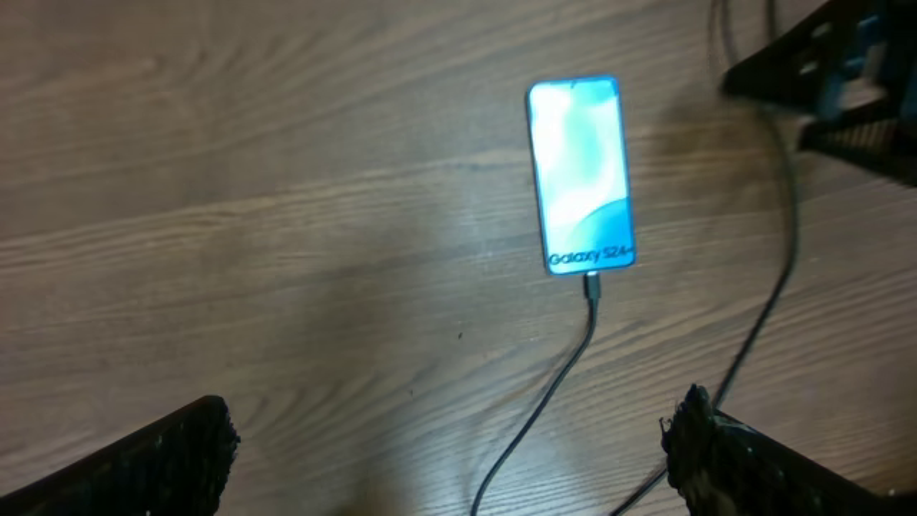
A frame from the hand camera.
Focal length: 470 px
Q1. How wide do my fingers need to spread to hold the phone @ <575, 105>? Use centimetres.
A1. 7.7 cm

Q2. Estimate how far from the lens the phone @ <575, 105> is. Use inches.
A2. 15.0 in

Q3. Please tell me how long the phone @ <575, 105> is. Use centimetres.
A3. 15.7 cm

